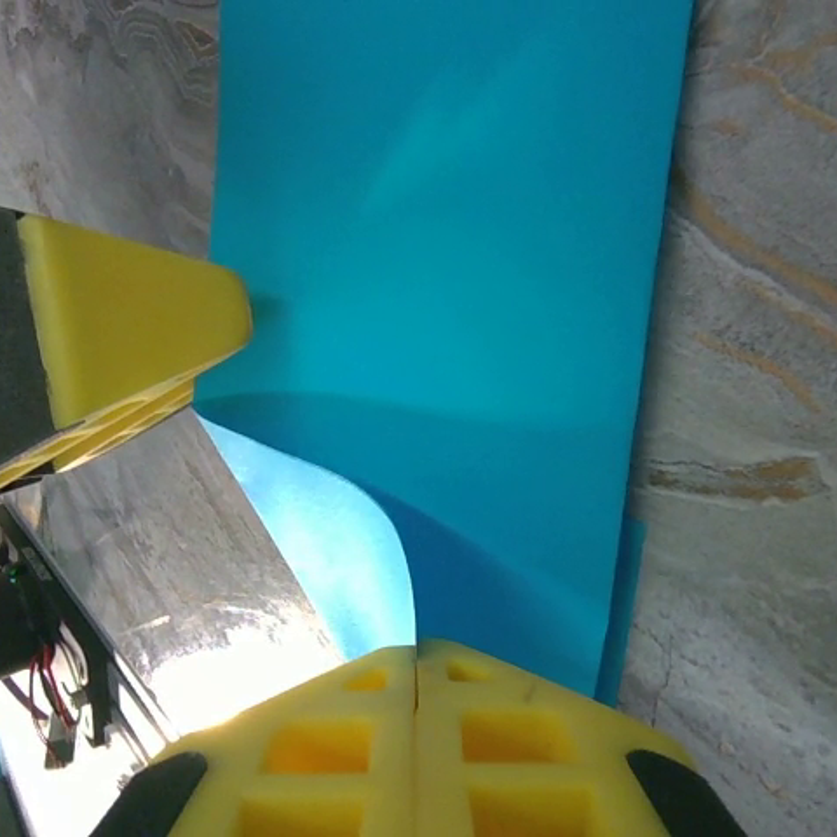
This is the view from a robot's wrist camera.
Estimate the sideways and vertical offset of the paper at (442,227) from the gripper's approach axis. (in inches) It's 0.2 inches right and 2.0 inches up.
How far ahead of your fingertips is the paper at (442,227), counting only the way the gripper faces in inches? Approx. 2.2 inches.
